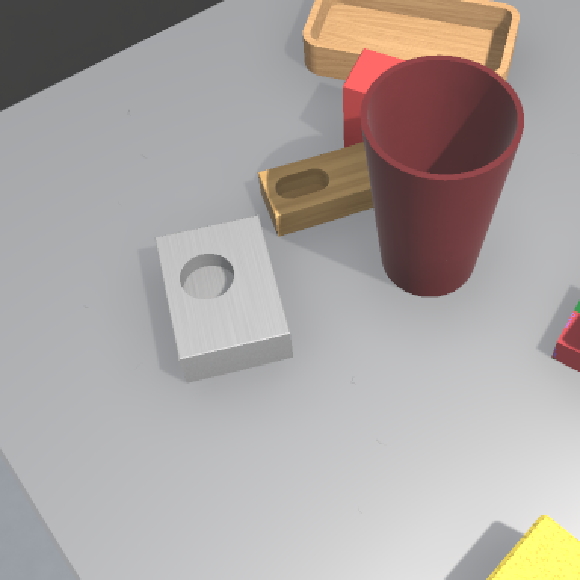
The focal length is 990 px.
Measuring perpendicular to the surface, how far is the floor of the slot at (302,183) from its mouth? 1.4 centimetres
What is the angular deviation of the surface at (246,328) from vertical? 90 degrees
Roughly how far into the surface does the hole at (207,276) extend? 1.1 centimetres
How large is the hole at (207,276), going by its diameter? 2.7 centimetres
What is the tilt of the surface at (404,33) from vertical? 90 degrees
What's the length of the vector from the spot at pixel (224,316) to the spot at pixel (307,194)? 10.0 centimetres
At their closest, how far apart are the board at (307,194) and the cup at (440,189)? 1.5 centimetres
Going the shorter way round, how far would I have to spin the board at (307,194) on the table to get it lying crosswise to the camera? 18 degrees
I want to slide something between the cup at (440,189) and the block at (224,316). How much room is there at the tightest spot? 5.6 centimetres
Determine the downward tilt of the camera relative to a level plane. 58 degrees
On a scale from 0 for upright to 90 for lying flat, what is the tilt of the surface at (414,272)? 6 degrees
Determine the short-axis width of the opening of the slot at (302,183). 1.6 centimetres
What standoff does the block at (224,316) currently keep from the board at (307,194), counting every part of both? 0.9 centimetres
